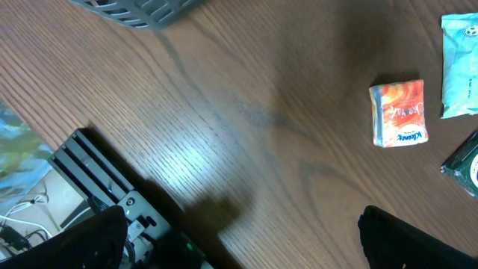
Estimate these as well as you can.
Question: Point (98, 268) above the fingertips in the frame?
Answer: no

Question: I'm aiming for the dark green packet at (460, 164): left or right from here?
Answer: right

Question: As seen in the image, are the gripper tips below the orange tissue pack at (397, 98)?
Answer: yes

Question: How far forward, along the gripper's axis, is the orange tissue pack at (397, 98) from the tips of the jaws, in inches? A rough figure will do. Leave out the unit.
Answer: 7

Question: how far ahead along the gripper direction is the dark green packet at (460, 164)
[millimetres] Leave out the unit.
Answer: 172

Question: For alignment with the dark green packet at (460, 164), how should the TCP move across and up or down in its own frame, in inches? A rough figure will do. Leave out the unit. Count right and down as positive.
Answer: [10, 3]

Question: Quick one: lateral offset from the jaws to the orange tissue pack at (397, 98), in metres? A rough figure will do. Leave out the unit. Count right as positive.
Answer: 0.18

